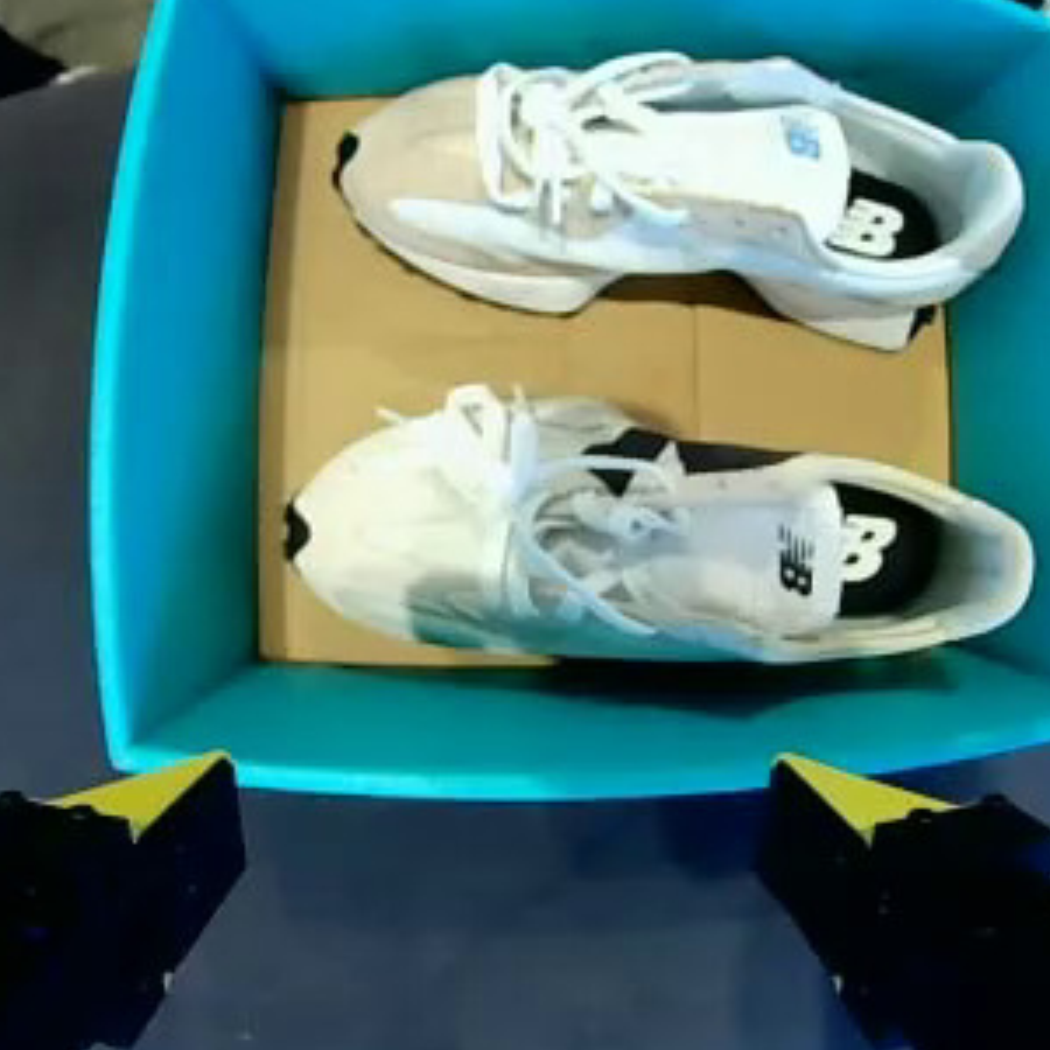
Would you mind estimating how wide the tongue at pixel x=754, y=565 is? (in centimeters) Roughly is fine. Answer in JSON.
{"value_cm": 4}
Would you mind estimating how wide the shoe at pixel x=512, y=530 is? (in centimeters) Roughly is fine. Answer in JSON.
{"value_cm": 8}
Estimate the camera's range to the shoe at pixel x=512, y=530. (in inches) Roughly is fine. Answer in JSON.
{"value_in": 10}
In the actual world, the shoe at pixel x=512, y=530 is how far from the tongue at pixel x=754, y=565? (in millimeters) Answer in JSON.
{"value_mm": 84}
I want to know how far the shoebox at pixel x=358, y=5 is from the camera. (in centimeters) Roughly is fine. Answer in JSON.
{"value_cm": 25}
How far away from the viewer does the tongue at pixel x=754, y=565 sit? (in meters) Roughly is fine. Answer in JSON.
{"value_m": 0.24}
